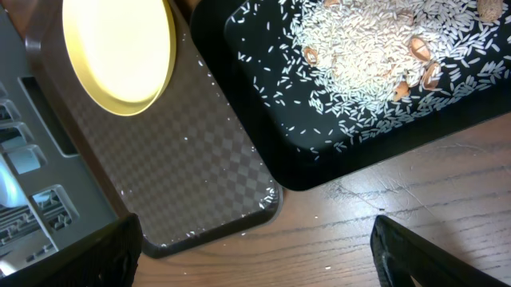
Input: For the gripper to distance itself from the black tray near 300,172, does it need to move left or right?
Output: Left.
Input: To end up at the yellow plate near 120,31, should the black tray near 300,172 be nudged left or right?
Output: Left.
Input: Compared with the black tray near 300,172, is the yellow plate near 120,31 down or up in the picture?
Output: Up.
